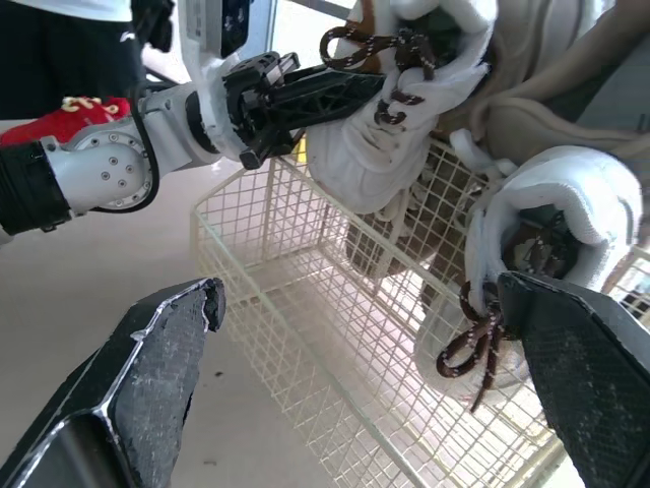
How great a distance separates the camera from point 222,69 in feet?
0.81

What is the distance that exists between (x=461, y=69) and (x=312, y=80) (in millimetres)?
84

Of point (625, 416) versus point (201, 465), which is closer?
point (625, 416)

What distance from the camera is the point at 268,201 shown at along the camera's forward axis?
323mm

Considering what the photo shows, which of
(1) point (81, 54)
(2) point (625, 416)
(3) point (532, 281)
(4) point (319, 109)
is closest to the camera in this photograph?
(2) point (625, 416)

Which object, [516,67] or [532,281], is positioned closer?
[532,281]

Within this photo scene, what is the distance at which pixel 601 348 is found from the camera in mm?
67

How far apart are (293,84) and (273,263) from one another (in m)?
0.20

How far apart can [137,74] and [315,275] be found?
832mm

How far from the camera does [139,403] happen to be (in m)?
0.07

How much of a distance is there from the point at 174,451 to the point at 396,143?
0.623 ft

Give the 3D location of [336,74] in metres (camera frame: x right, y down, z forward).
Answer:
(0.008, -0.096, 0.219)

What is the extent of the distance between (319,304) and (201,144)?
0.575 ft

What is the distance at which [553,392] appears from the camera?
8.1 cm

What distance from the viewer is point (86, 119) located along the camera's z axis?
481mm

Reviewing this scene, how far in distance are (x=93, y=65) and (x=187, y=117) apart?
2.639 ft

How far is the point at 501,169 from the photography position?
19.6 centimetres

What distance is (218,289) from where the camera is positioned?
0.338 ft

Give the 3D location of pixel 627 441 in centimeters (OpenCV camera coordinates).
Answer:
(4.8, 3.1, 6.2)

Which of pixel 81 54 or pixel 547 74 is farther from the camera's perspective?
pixel 81 54

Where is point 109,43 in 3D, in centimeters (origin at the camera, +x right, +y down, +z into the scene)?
(-47.5, -45.7, 87.9)

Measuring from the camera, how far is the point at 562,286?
82 mm

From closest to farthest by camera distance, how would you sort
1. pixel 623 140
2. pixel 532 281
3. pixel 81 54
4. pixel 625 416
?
pixel 625 416
pixel 532 281
pixel 623 140
pixel 81 54
